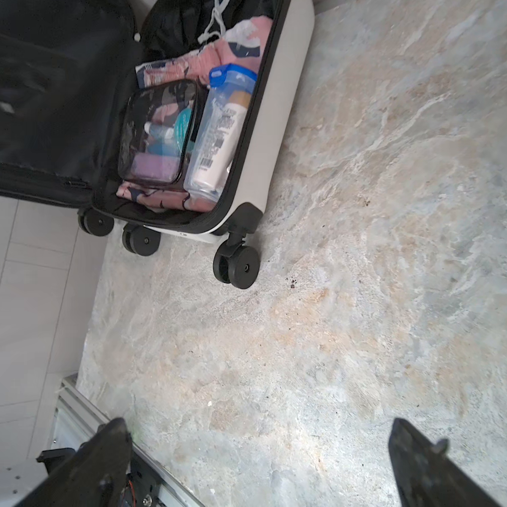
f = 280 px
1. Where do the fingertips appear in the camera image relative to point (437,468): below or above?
Above
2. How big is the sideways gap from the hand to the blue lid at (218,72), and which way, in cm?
Left 3.7 cm
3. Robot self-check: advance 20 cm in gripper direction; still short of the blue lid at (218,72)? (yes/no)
Yes
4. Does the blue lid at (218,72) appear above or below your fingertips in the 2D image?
Above
